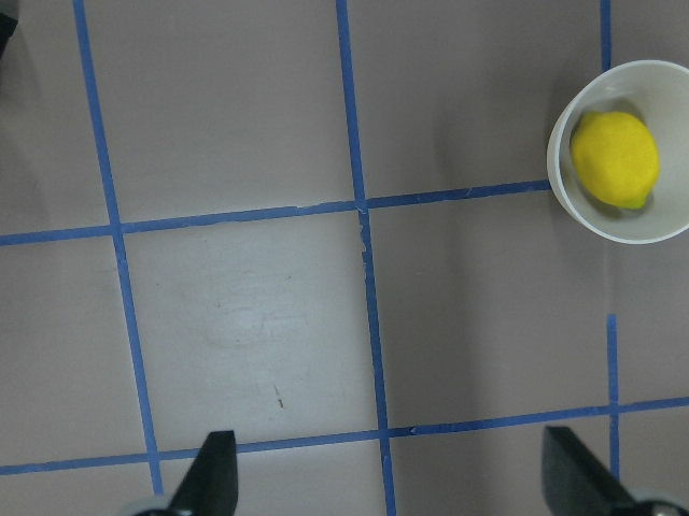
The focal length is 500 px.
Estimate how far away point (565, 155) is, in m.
0.484
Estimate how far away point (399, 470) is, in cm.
54.8
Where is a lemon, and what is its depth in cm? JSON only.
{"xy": [614, 160], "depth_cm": 45.4}
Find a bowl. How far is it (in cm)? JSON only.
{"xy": [565, 198], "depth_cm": 44.5}
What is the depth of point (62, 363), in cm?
51.7
